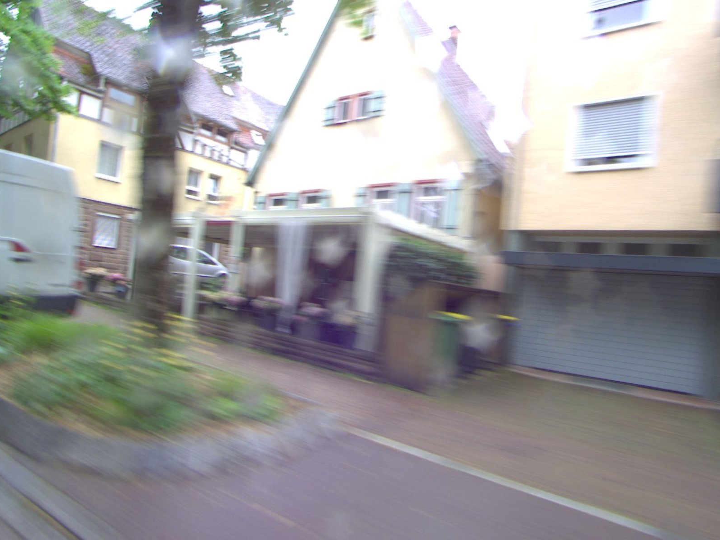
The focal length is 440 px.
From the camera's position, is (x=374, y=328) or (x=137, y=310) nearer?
(x=137, y=310)

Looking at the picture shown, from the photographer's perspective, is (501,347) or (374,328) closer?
(374,328)

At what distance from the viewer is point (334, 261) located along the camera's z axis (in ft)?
40.9

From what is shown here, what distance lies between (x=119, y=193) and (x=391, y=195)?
1157cm

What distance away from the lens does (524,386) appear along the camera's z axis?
755cm

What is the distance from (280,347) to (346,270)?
503 cm

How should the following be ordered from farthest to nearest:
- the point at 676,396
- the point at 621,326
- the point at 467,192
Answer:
the point at 467,192 > the point at 621,326 > the point at 676,396

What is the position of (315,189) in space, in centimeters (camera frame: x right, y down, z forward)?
(-138, -240, 1377)

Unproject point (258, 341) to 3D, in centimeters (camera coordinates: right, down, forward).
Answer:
(-175, 120, 764)

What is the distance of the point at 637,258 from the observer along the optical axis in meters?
9.39

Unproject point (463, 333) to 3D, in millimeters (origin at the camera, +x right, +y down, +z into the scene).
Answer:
(1706, 1008, 7265)

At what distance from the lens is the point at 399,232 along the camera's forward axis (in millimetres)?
7775

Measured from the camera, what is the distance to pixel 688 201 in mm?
8383

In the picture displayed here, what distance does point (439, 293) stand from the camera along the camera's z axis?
6.68m

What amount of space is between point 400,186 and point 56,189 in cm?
772

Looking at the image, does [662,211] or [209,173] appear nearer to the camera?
[662,211]

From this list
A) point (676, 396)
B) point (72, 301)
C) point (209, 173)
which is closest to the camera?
point (72, 301)

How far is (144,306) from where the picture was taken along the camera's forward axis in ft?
14.2

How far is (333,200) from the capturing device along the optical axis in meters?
13.2

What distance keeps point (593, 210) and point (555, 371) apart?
3345mm

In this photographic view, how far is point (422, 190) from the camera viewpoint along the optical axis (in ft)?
38.6

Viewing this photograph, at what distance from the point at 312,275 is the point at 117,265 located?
9352 mm

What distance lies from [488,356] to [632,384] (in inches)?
116
